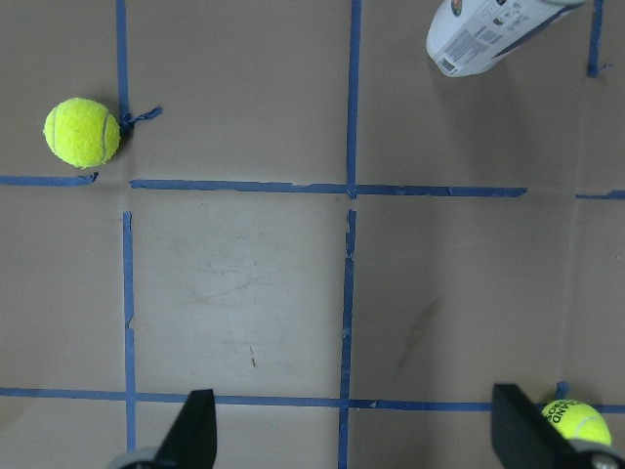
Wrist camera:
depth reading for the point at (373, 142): 47.4 centimetres.
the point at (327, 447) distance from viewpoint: 51.6 centimetres.
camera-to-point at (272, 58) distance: 46.4 centimetres.
